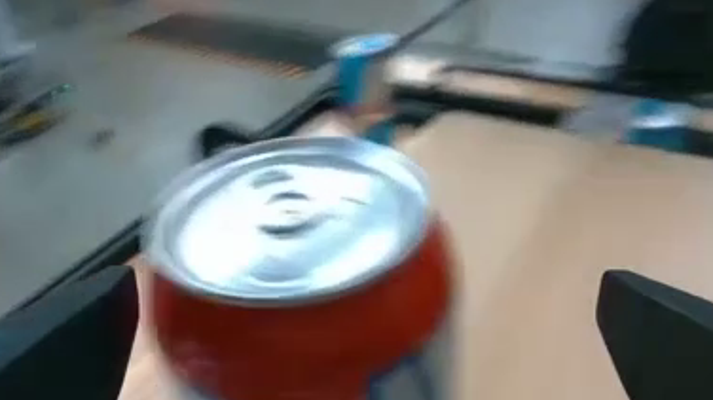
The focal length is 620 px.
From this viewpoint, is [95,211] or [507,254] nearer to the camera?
[507,254]

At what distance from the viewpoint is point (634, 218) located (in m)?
0.309

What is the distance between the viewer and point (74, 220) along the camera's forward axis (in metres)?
2.161

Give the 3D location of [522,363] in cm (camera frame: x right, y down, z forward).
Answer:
(6.3, 6.2, 24.1)

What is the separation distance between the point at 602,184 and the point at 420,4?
145.60 inches

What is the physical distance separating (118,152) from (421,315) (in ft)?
8.718

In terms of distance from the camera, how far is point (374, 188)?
123mm

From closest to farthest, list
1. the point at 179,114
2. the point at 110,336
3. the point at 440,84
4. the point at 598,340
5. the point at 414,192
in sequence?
the point at 110,336 → the point at 414,192 → the point at 598,340 → the point at 440,84 → the point at 179,114

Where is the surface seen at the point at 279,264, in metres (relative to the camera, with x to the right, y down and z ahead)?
(-0.014, 0.011, 0.108)

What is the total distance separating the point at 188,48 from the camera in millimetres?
3519

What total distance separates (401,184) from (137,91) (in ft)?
10.476

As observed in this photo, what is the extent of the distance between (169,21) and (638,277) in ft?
13.822

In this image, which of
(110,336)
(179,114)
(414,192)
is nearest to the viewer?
(110,336)

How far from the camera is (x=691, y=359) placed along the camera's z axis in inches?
3.47

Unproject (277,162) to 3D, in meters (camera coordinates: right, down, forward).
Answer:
(-0.017, -0.008, 0.133)

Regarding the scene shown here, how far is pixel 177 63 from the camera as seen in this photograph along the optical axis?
131.18 inches

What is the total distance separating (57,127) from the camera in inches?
110.31

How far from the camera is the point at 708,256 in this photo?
28.6 centimetres

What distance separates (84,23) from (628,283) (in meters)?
4.548

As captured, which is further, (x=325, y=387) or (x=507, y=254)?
(x=507, y=254)

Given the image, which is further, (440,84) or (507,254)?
(440,84)

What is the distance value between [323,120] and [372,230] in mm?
632

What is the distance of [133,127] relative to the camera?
274.2 cm
